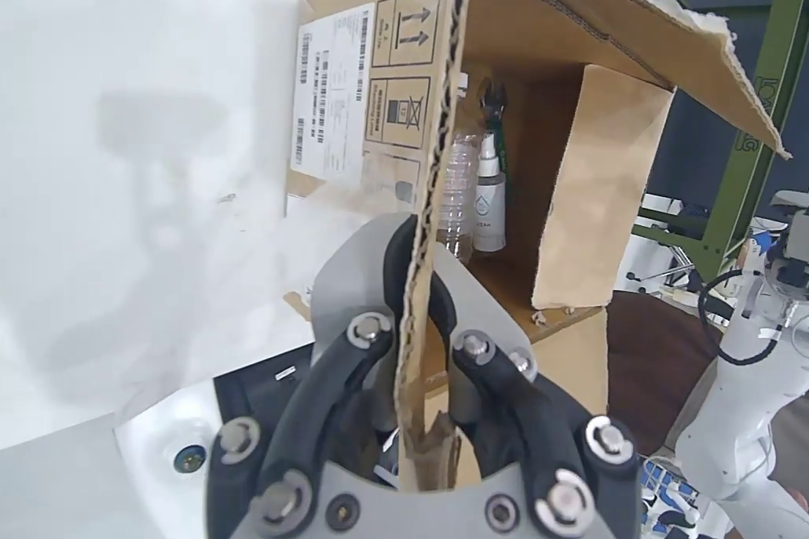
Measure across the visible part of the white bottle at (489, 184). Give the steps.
Actual size: about 12.3 cm
Edges: (489, 132), (489, 252)
Apparent size = 252 - 132 = 120 px
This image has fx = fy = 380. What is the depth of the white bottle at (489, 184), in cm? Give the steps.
Depth = focal length * actual size / apparent size = 380 * 12.3 / 120 = 39.0 cm
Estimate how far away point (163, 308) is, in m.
0.26
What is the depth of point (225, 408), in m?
0.62
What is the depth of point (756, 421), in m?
0.42
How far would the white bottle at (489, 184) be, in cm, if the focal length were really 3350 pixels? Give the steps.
Depth = focal length * actual size / apparent size = 3350 * 12.3 / 120 = 343.4 cm
